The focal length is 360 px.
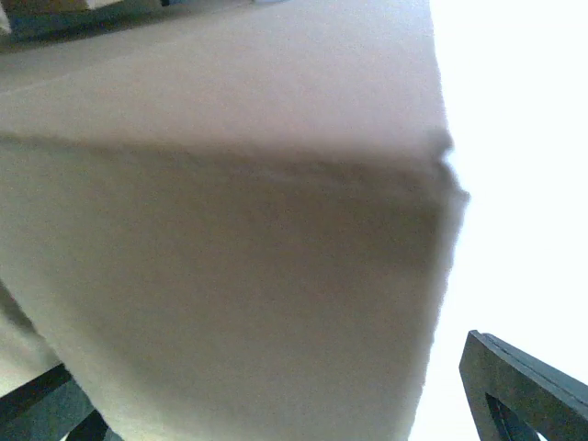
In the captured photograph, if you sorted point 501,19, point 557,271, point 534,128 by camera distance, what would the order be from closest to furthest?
point 501,19 < point 534,128 < point 557,271

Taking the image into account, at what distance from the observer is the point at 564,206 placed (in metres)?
0.280

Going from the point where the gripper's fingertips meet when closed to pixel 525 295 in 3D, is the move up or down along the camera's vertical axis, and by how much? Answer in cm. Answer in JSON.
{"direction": "down", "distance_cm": 3.3}

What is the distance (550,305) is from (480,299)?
0.198ft

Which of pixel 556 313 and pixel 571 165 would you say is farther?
pixel 556 313

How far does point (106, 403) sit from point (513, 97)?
0.288 meters

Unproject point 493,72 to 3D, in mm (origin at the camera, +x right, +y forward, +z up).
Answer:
(134, 244, 104)

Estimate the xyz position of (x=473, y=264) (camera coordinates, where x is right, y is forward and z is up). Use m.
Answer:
(0.161, 0.328, -0.037)

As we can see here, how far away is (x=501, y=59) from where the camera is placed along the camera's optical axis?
0.239 metres

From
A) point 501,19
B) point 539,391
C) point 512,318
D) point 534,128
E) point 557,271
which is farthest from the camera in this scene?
point 512,318

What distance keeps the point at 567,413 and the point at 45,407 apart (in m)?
0.096

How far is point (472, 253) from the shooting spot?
1.060ft

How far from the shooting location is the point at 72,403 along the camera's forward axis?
75mm

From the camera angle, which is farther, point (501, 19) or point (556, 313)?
point (556, 313)

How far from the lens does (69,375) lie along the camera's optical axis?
0.074 metres

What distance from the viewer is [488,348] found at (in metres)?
0.087

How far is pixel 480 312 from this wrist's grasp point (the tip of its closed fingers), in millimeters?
324

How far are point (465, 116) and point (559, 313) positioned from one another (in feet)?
0.715

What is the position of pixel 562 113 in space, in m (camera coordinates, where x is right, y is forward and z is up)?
(0.185, 0.248, 0.077)

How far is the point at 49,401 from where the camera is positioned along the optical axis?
6.8cm

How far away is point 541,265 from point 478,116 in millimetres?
151

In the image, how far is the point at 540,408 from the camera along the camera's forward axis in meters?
0.070

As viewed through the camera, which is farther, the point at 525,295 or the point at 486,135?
the point at 525,295

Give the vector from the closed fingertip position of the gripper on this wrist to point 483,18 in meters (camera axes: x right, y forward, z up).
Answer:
(0.119, 0.134, 0.167)

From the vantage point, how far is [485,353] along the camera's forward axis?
0.290 ft

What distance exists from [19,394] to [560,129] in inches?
12.54

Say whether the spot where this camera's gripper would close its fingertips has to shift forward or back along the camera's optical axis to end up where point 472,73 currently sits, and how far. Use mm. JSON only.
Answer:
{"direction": "forward", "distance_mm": 151}
